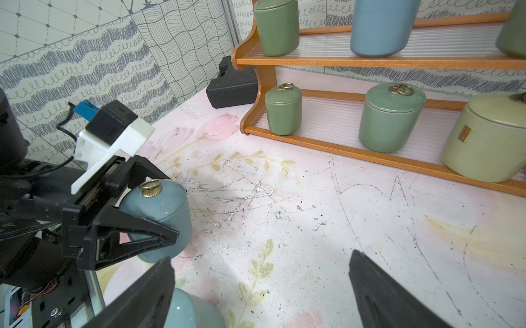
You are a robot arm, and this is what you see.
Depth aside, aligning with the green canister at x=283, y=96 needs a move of 0.04 m right and 0.03 m up.
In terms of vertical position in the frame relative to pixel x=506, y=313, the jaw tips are further up.
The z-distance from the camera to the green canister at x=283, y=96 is 0.35 m.
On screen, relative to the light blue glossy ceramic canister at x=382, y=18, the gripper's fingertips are lower.
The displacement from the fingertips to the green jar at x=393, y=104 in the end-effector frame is 0.20 m right, 0.04 m up and 0.22 m forward.
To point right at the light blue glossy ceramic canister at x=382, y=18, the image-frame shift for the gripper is up.
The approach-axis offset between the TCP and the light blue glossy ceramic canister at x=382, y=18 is 0.22 m.
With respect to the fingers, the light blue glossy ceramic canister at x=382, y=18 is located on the right.
